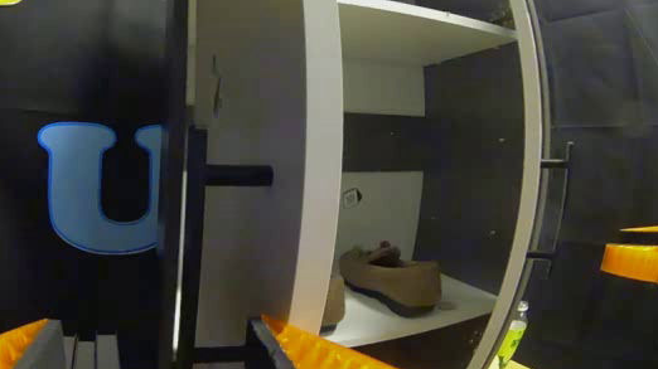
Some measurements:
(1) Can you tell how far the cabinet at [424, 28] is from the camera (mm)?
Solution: 555 millimeters
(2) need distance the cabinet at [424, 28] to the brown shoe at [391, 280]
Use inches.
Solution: 16 inches
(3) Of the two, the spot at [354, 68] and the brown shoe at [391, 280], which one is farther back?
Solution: The spot at [354, 68]
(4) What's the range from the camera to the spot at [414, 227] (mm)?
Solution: 824 millimeters
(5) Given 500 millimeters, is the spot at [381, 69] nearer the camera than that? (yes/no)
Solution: No
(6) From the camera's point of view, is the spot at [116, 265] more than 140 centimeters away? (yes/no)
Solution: No
